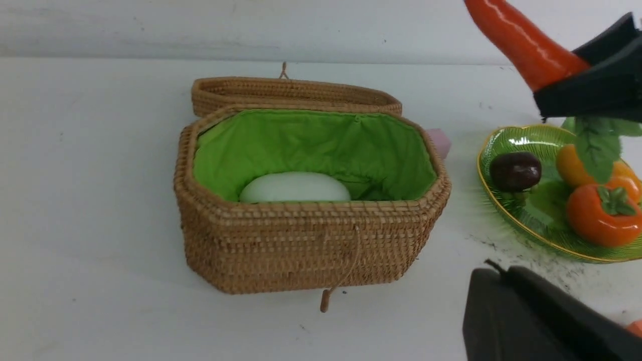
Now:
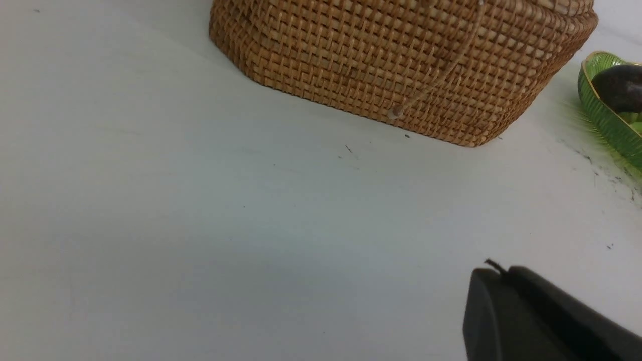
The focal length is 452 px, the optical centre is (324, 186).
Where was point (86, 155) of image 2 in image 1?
out of view
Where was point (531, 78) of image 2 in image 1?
[413, 245]
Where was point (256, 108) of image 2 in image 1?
[233, 319]
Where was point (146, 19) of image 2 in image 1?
[143, 273]
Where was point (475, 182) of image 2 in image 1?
[404, 307]
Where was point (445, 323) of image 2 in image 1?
out of view
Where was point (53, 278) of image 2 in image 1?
out of view
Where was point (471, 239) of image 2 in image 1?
out of view
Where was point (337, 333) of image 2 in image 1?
out of view
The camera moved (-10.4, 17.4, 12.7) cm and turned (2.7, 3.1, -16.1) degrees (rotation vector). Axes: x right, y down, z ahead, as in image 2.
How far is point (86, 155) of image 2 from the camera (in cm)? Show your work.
Match in image 1: out of view, so can't triangulate
Depth by eye ≈ 23.0 cm
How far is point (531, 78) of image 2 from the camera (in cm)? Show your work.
Match in image 1: (413, 245)
Lens distortion: small
Corrected for the turn = (413, 245) rotated by (-2.7, -3.1, 16.1) degrees = (366, 285)
Disparity in y = 285 - 78 = 207 px
Pixels from centre = 285 - 186 = 99 px
Depth = (focal length × move down - pixels from centre × move ahead) / disparity = (452 × 17.4 - 99 × 12.7) / 207 = (7864.8 - 1257.3) / 207 = 6607.5 / 207 = 31.9 cm
